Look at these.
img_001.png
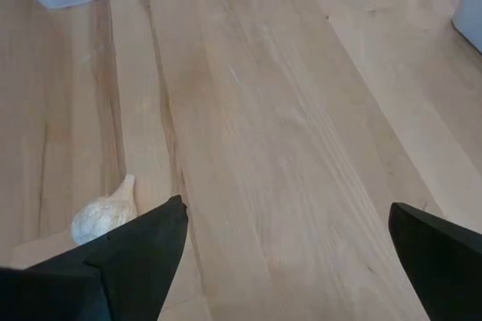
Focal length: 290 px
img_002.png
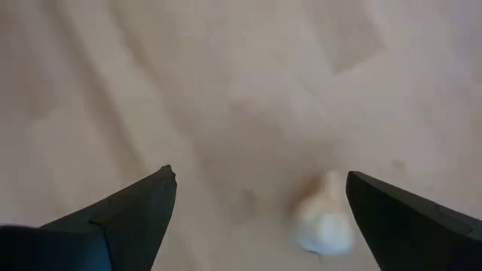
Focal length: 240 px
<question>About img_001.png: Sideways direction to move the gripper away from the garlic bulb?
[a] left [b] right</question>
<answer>b</answer>
